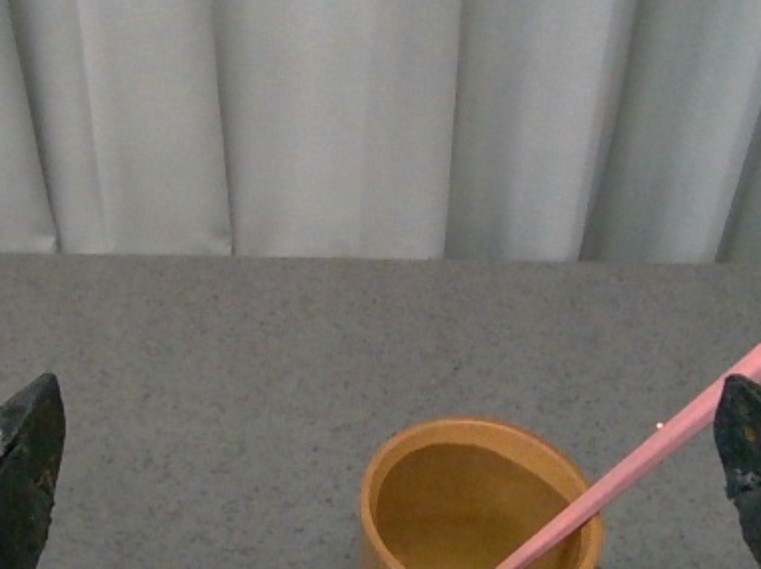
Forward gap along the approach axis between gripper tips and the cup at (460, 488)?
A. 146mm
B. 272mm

A

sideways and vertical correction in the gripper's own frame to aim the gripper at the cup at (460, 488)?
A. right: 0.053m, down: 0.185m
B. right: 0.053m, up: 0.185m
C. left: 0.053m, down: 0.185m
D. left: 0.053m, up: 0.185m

A

